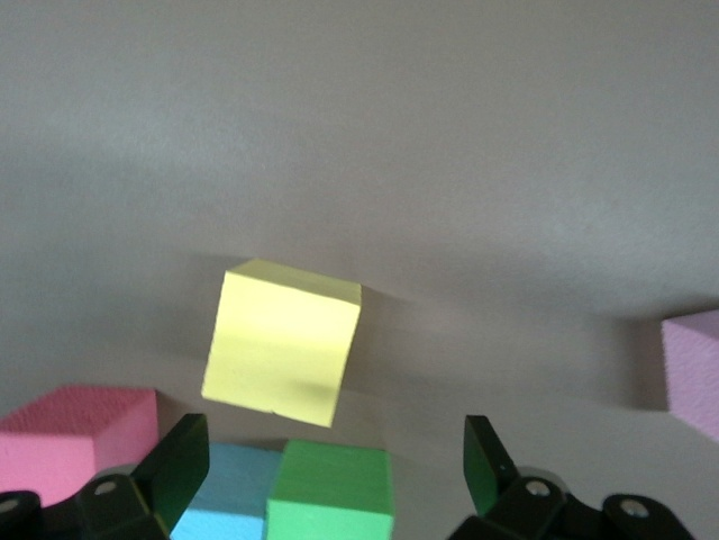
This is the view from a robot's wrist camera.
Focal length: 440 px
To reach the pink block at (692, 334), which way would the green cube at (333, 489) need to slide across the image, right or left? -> right
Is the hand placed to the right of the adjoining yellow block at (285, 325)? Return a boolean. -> true
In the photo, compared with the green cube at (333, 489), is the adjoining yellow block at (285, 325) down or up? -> up
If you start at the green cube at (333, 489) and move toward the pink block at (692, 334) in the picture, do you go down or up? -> up
